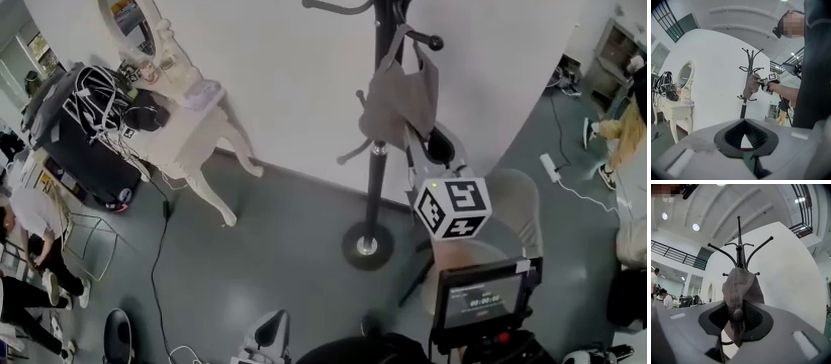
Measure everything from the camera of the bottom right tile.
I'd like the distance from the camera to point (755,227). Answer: The depth is 145.2 inches.
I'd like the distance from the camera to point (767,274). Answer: The depth is 17.1 inches.
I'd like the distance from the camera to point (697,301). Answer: The depth is 37.2 inches.
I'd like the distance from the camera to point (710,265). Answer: The depth is 89.8 inches.
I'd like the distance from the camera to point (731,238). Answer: The depth is 182.0 inches.
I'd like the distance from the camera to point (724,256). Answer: The depth is 48.8 inches.
